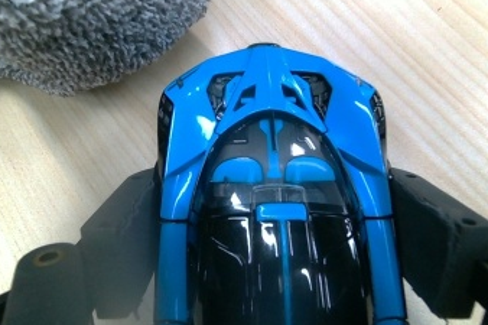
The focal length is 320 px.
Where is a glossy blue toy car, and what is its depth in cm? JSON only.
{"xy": [277, 267], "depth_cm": 6.4}
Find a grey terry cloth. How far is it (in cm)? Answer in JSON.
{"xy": [61, 42], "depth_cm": 8.1}
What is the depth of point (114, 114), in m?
0.120
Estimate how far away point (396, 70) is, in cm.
12.3
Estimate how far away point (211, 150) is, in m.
0.077
